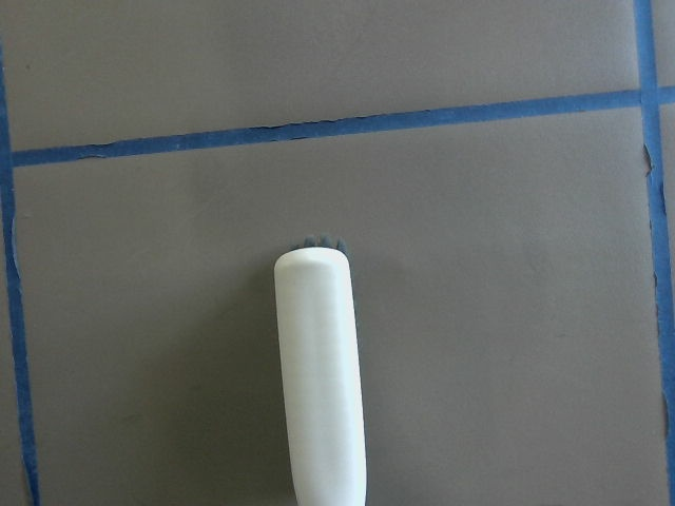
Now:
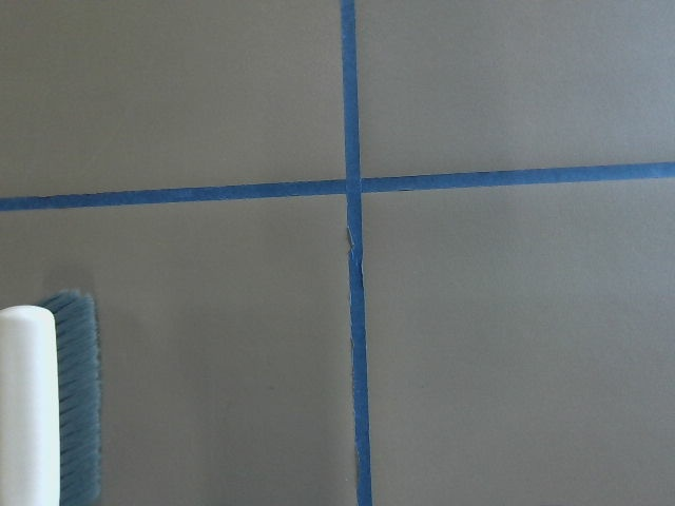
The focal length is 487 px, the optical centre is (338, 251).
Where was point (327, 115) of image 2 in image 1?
[614, 14]
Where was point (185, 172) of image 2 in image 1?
[444, 89]
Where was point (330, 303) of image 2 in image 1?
[628, 234]
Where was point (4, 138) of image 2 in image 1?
[217, 58]
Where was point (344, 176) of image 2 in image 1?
[638, 86]
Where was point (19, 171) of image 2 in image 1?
[239, 97]
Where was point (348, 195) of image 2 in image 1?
[644, 108]
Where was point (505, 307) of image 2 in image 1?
out of view
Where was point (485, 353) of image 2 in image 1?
out of view
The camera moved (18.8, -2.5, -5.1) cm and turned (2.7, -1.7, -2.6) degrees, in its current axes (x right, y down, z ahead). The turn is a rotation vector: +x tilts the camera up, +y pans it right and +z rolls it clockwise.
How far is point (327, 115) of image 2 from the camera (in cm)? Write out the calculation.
Same point in image 1: (614, 14)
Lens distortion: small
Corrected for the turn = (614, 14) rotated by (-2.7, 1.7, 2.6) degrees = (637, 51)
Disparity in x = 637 - 327 = 310 px
Pixels from centre = 637 - 338 = 299 px
Depth = (focal length * move right - pixels from centre * move ahead) / disparity = (487 * 18.8 - 299 * (-5.1)) / 310 = (9155.6 - (-1524.9)) / 310 = 10680.5 / 310 = 34.5 cm
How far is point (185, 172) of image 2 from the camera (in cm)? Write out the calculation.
Same point in image 1: (444, 89)
Lens distortion: small
Corrected for the turn = (444, 89) rotated by (-2.7, 1.7, 2.6) degrees = (464, 118)
Disparity in x = 464 - 185 = 279 px
Pixels from centre = 464 - 338 = 126 px
Depth = (focal length * move right - pixels from centre * move ahead) / disparity = (487 * 18.8 - 126 * (-5.1)) / 279 = (9155.6 - (-642.6)) / 279 = 9798.2 / 279 = 35.1 cm
